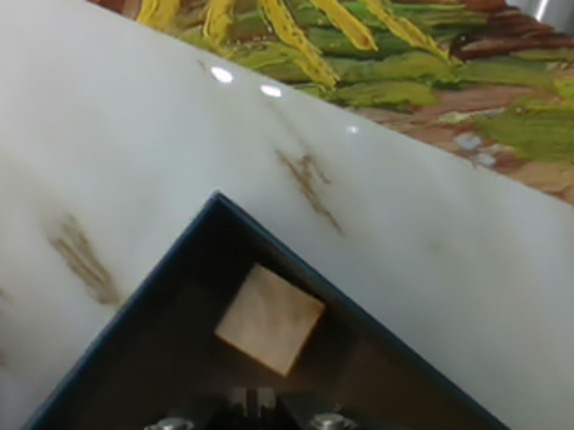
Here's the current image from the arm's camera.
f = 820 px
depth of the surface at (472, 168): 13.8 in
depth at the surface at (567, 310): 13.8 in
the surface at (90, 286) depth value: 12.9 in
